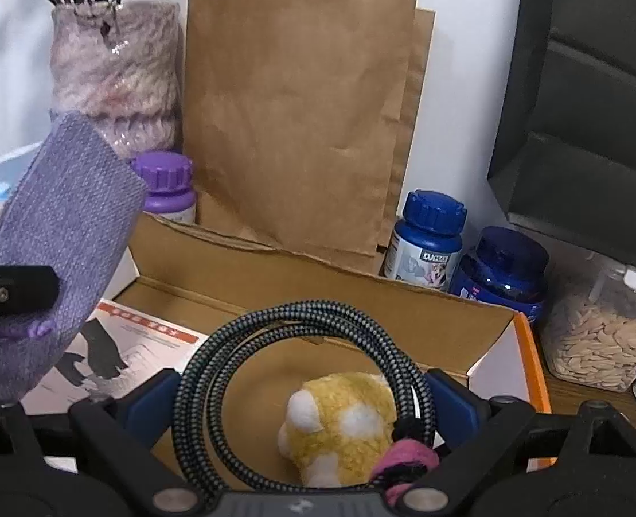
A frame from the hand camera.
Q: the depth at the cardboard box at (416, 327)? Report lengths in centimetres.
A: 29.8 cm
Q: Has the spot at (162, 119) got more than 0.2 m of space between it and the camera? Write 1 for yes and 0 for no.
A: 1
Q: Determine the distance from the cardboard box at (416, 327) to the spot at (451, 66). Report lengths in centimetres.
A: 22.8 cm
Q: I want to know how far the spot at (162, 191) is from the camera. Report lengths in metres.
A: 0.330 m
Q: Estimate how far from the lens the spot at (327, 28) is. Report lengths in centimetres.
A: 28.5 cm
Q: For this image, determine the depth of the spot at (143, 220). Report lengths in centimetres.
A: 32.1 cm
